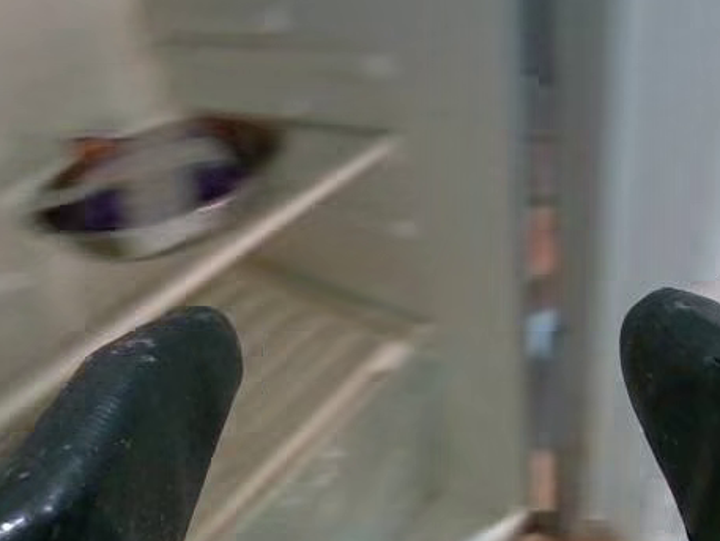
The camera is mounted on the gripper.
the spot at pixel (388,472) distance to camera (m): 0.61
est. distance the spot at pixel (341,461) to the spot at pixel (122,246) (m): 0.27
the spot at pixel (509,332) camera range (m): 0.53
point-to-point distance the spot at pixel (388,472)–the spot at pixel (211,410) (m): 0.55
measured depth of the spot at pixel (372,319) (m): 0.59
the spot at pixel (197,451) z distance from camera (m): 0.09
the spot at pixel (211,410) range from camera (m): 0.09
